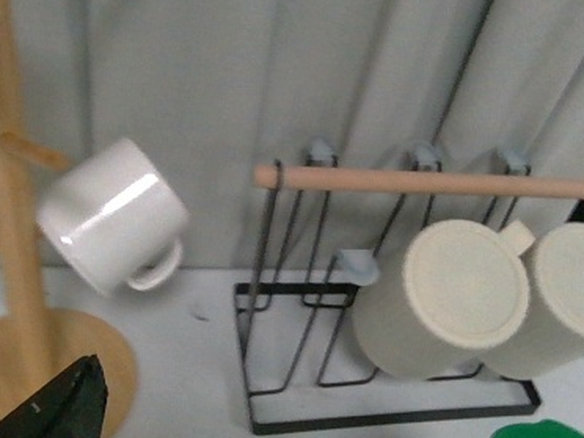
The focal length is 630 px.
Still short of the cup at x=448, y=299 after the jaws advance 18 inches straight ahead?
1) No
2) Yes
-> 1)
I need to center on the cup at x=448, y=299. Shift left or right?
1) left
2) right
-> 2)
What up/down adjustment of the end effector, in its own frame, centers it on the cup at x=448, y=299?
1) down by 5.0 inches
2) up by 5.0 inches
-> 1)
